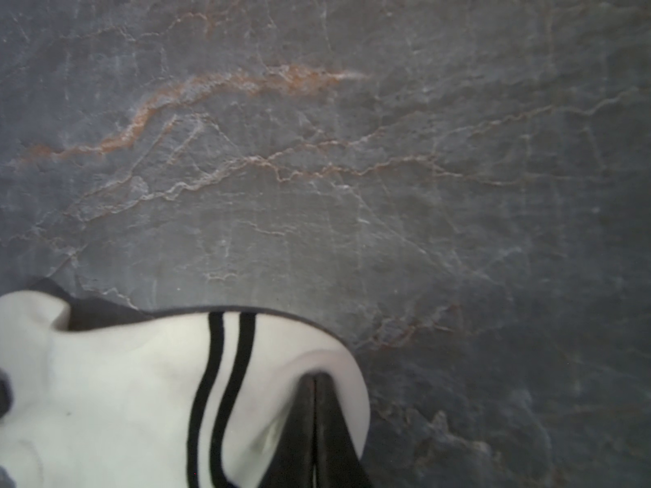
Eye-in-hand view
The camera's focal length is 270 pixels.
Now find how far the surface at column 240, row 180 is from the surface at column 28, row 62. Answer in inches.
I get 5.4 inches.
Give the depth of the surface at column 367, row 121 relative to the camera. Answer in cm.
It's about 9.7 centimetres away.
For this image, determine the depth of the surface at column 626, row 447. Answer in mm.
Close to 82 millimetres.
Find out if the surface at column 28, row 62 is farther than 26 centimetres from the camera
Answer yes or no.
No
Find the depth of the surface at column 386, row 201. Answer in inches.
Maybe 3.8 inches.
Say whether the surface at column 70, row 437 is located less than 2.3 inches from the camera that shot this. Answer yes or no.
No
